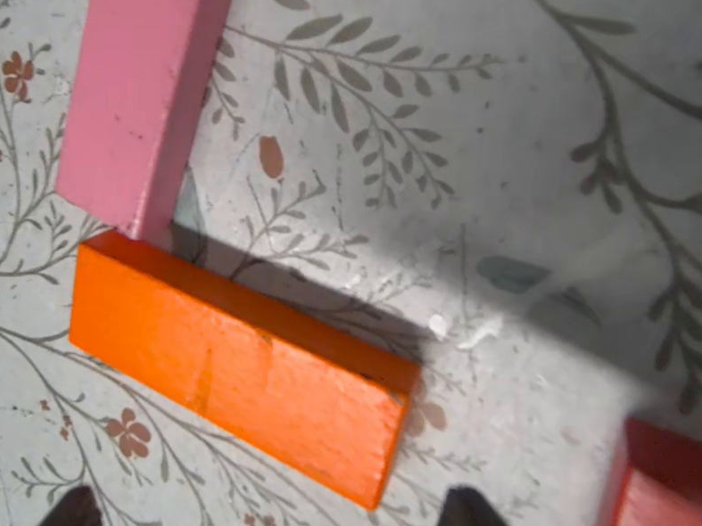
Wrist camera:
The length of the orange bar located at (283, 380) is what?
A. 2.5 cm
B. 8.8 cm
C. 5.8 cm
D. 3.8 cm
B

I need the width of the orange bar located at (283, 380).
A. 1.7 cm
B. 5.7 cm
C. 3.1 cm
C

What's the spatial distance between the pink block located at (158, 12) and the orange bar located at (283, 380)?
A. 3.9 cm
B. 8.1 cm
B

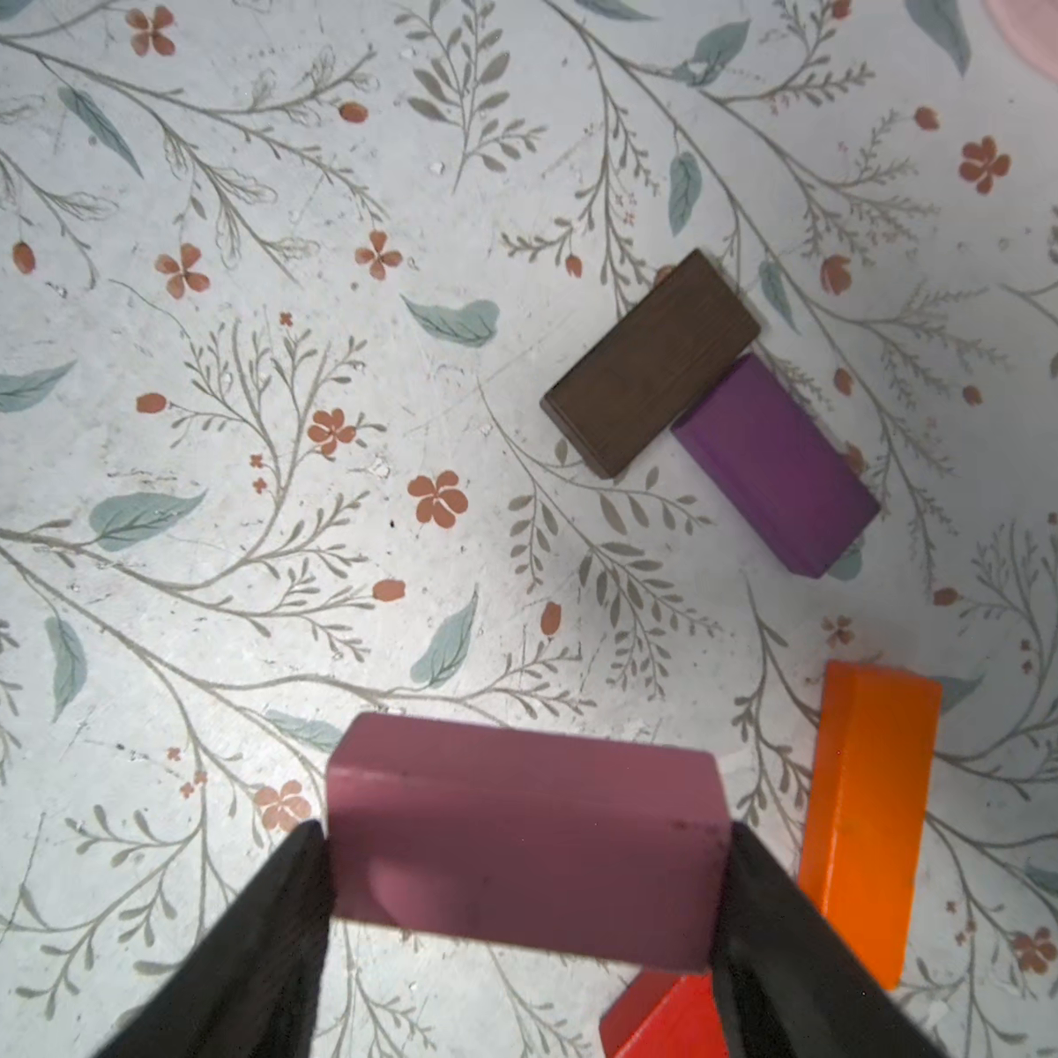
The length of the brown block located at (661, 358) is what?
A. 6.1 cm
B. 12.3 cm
A

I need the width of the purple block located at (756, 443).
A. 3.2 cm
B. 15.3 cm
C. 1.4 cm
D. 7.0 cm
A

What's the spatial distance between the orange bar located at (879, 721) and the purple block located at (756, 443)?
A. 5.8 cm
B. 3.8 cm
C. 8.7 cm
C

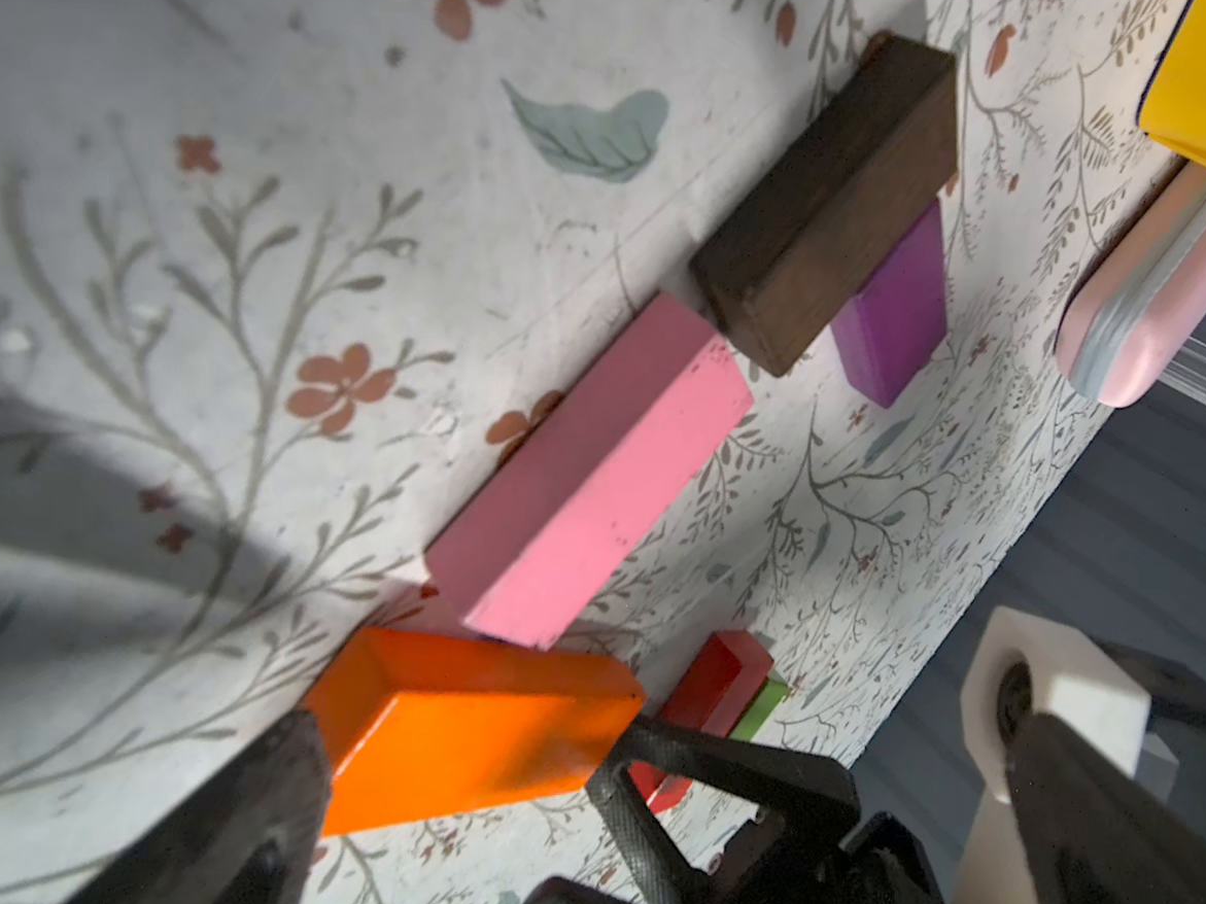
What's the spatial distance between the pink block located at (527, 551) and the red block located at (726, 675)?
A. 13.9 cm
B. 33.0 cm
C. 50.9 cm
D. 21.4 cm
A

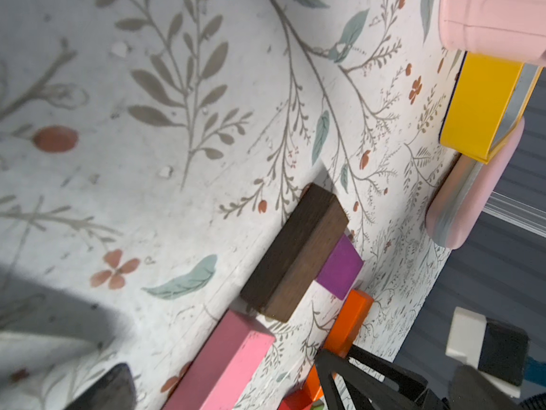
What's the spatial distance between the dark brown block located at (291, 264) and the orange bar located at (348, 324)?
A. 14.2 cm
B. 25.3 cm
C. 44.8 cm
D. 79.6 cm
A

